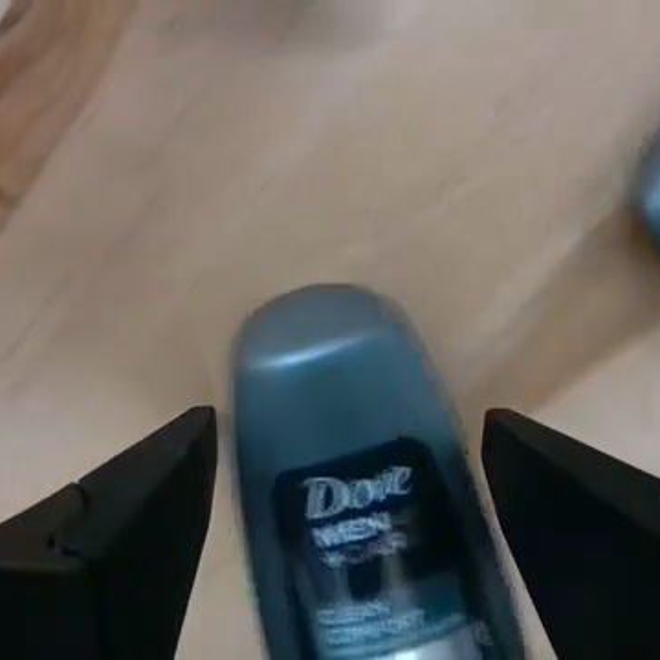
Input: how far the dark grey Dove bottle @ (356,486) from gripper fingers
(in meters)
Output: 0.019 meters
